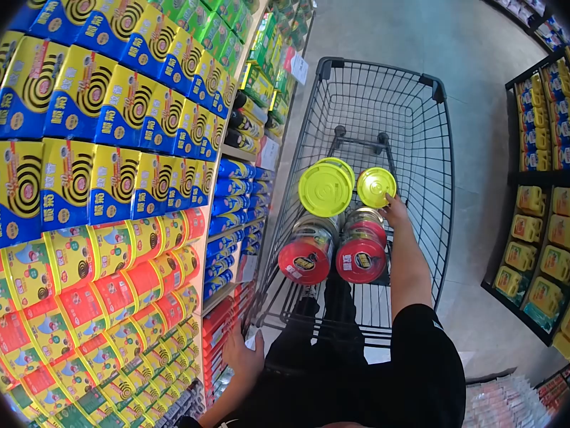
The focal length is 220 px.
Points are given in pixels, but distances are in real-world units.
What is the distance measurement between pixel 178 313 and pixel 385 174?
811mm

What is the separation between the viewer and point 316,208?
0.569 m

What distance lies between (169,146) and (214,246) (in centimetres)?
40.3

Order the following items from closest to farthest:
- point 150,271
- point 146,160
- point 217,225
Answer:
point 146,160, point 150,271, point 217,225

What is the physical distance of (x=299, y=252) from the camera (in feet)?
1.789

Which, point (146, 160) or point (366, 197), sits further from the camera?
point (366, 197)

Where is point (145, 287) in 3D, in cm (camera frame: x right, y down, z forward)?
(-34.3, 18.1, 43.5)

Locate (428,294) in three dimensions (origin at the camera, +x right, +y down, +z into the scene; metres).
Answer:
(0.282, 0.159, 0.340)

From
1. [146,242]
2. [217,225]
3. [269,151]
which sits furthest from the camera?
[269,151]

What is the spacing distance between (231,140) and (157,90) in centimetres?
34.7

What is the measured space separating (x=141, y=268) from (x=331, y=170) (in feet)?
1.775

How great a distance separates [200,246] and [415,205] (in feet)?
2.373

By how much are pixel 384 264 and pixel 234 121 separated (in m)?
0.613

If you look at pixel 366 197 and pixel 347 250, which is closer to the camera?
pixel 347 250

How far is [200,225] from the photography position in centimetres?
64.0

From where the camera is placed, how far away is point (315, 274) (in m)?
0.547

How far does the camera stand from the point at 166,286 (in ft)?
1.695

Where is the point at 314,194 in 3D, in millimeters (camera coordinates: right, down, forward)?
(76, -49, 558)

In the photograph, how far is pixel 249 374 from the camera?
1.265ft

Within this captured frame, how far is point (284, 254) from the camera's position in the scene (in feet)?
1.894

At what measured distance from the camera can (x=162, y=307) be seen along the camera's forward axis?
526 mm

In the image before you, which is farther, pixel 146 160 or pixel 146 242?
pixel 146 242

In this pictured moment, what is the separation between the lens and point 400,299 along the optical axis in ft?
1.187
